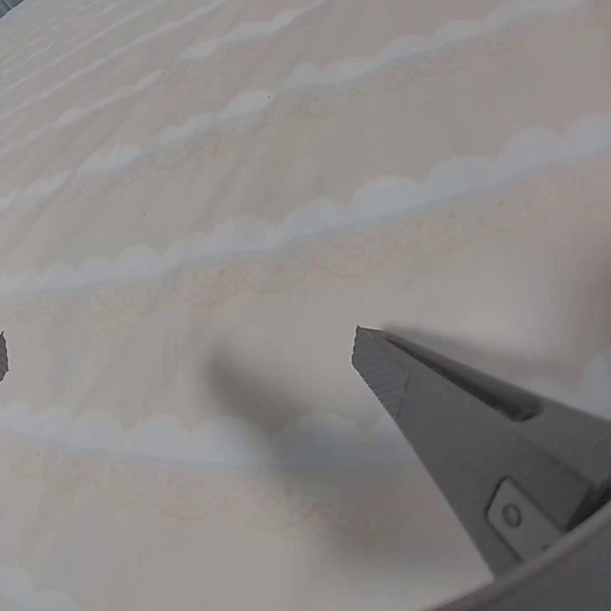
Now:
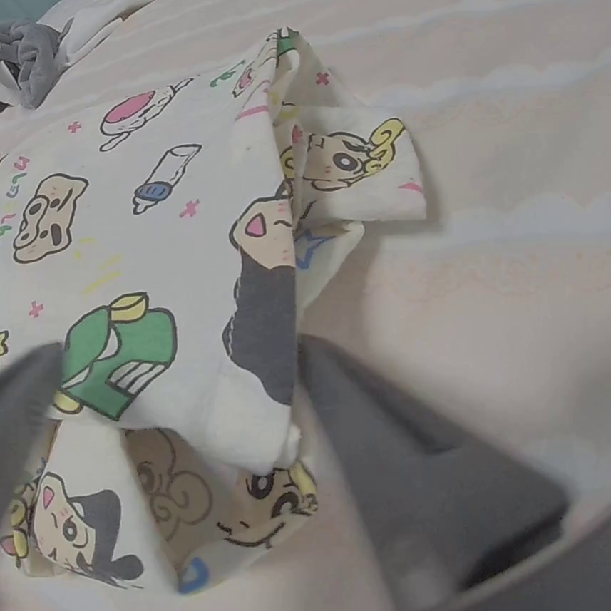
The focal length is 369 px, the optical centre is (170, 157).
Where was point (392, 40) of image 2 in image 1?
[16, 156]
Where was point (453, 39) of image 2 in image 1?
[35, 155]
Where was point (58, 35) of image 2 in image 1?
out of view
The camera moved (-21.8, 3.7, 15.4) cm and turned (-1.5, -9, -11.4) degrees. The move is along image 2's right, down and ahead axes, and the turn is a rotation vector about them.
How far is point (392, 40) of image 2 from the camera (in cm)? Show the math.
Match in image 1: (16, 156)
Lens distortion: too large to triangulate
Depth ~ 19.3 cm
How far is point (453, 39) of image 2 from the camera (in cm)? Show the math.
Match in image 1: (35, 155)
Lens distortion: too large to triangulate
Depth ~ 16.6 cm
